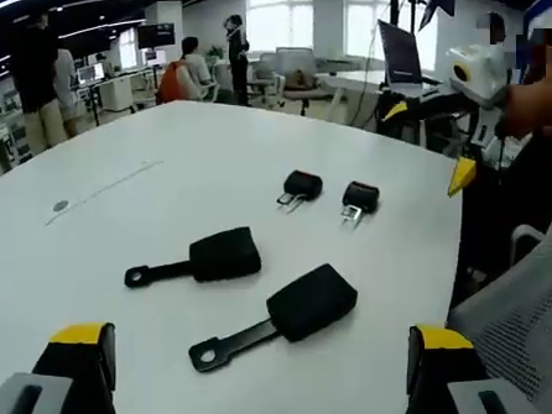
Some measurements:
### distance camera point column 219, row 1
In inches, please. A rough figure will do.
173 inches

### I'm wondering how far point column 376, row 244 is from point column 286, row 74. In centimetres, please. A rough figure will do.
281 centimetres

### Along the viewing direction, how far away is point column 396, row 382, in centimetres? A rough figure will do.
17 centimetres

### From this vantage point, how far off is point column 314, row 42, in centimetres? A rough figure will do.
413 centimetres

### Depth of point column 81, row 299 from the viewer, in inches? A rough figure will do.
9 inches

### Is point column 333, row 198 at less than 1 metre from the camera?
yes

